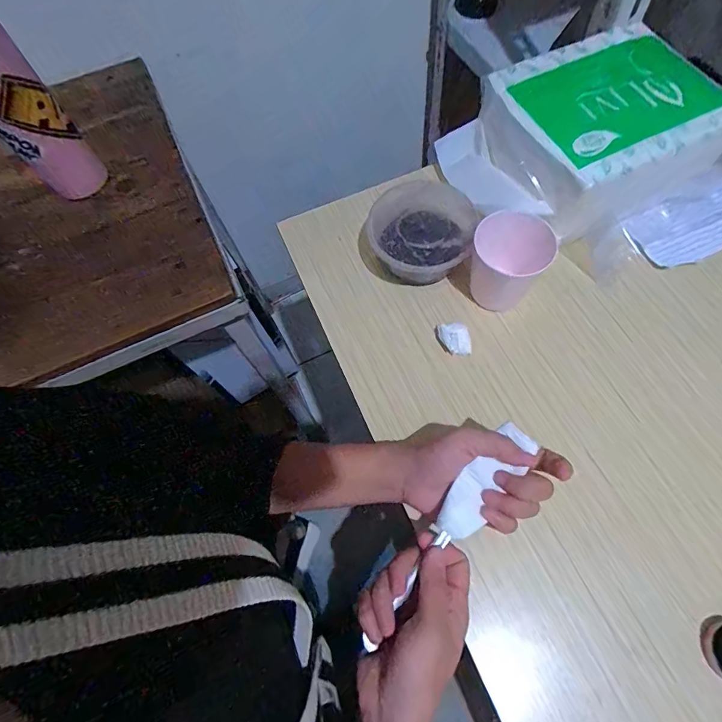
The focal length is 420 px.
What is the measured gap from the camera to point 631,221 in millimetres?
468

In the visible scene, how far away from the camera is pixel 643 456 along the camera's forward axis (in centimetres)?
38.9

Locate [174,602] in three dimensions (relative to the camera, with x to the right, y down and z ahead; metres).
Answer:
(-0.086, 0.112, 0.200)

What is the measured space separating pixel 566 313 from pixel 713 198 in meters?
0.24

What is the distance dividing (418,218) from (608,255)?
0.703ft

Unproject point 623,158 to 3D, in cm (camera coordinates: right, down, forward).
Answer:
(24.8, -19.1, 38.3)

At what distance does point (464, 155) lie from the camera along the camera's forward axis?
1.627ft

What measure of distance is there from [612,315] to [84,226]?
63.9 centimetres

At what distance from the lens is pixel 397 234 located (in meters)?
0.43

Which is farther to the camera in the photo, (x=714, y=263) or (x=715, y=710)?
(x=714, y=263)

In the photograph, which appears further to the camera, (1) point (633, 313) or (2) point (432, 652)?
(1) point (633, 313)

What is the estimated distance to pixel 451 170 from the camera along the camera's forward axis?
1.662 ft

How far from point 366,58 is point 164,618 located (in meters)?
0.97

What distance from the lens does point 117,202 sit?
545 millimetres

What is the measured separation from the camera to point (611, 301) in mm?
440

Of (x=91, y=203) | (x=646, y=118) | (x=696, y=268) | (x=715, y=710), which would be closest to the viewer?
(x=715, y=710)

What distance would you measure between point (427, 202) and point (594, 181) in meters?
0.16

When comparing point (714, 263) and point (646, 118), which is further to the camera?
point (714, 263)

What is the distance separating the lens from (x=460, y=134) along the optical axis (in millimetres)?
495

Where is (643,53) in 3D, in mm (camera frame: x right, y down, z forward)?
(300, -327, 430)

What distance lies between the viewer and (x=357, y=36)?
2.591ft

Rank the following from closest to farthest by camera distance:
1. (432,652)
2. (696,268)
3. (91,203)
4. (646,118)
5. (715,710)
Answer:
(432,652) → (715,710) → (646,118) → (696,268) → (91,203)

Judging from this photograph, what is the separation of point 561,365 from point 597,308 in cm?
7.5
